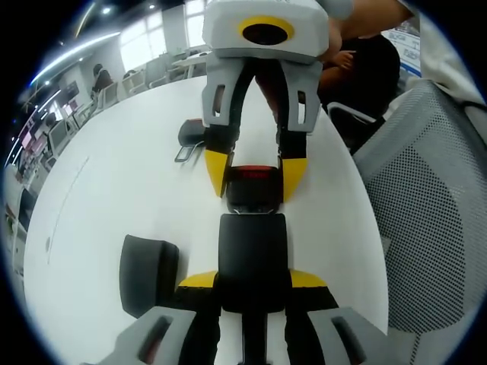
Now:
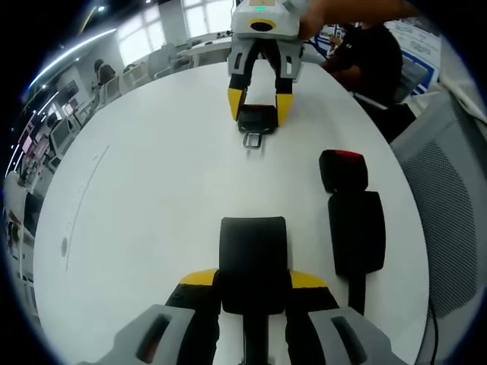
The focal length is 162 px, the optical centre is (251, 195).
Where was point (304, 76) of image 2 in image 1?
hidden
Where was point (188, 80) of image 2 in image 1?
[163, 95]
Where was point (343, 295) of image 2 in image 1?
[237, 326]
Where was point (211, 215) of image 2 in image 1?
[134, 225]
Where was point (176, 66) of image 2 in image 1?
[172, 76]
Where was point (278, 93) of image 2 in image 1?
moved
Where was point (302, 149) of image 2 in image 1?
hidden
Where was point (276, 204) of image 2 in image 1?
[183, 220]
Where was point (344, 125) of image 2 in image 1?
hidden
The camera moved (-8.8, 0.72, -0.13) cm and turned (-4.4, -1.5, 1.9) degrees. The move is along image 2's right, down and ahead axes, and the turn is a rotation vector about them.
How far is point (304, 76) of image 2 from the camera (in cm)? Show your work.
Match in image 1: hidden, so can't triangulate
Estimated depth ≈ 33.8 cm
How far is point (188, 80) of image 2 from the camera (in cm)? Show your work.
Match in image 1: (163, 95)
Lens distortion: too large to triangulate
Estimated depth ≈ 36.7 cm
